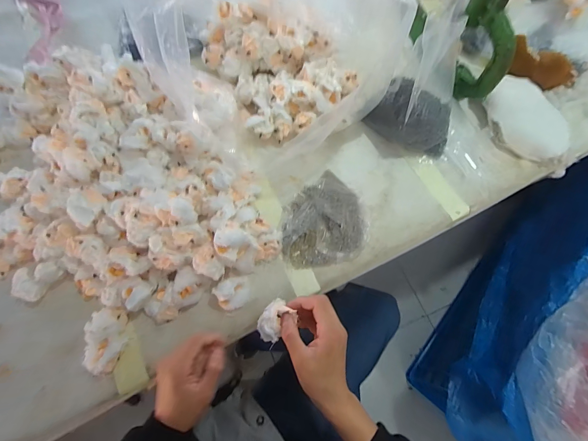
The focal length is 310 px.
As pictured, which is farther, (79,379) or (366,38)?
(366,38)

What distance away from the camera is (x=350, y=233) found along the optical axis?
547 millimetres

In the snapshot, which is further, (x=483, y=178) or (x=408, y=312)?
(x=408, y=312)

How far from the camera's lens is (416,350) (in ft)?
3.702

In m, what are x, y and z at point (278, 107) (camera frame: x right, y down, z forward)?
(-0.030, -0.219, 0.597)

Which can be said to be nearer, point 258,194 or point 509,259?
point 258,194

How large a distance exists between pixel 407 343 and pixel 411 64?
0.971 m

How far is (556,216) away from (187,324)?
41.21 inches

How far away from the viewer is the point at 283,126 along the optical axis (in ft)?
1.986

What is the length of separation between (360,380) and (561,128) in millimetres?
621

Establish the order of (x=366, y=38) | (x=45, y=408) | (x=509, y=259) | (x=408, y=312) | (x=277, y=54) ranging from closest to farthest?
1. (x=45, y=408)
2. (x=366, y=38)
3. (x=277, y=54)
4. (x=509, y=259)
5. (x=408, y=312)

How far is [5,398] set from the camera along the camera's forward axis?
457 millimetres

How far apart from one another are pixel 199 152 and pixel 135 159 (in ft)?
0.369

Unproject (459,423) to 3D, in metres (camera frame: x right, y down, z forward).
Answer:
(0.390, 0.481, 0.731)

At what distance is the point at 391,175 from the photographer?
60.5 cm

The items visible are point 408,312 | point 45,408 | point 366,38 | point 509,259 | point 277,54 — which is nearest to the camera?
point 45,408

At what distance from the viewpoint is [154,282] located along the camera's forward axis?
1.648ft

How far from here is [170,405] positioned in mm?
385

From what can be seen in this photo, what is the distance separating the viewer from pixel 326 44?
2.076 feet

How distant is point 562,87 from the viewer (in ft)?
2.087

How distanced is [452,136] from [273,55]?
403 millimetres

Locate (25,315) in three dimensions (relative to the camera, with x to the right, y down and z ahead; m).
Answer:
(-0.437, 0.155, 0.504)

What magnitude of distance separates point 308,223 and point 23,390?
504 millimetres
